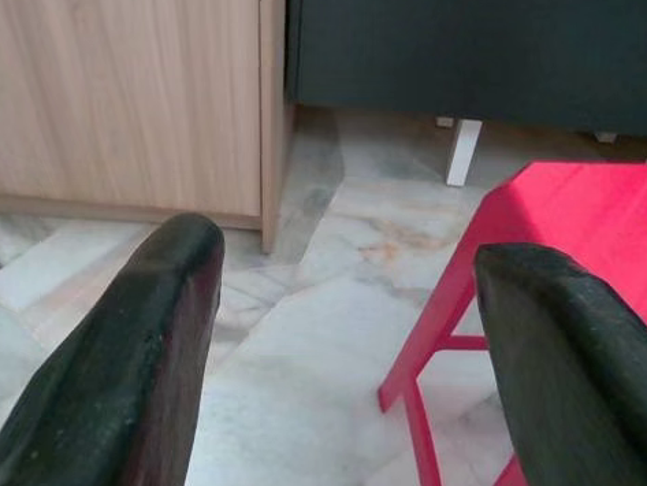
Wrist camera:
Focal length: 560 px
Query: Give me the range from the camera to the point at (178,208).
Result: 950 mm
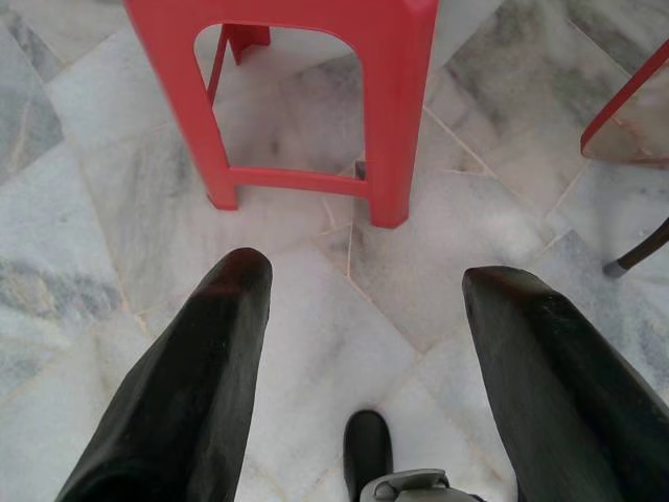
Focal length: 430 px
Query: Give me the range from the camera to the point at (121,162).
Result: 759 mm
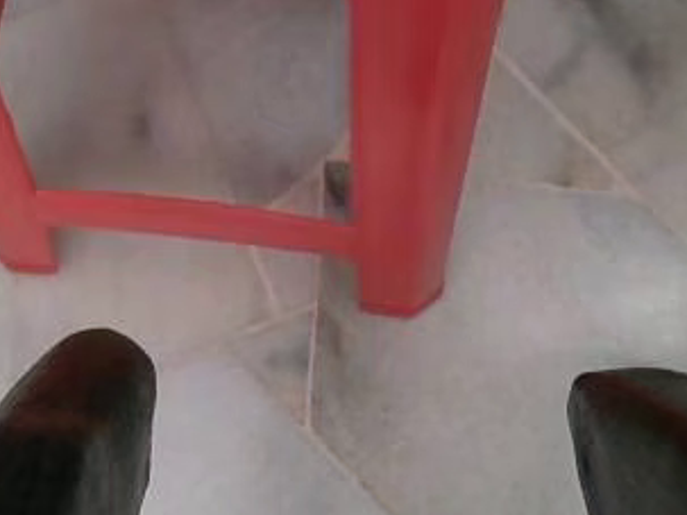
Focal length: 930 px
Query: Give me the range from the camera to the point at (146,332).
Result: 674 mm
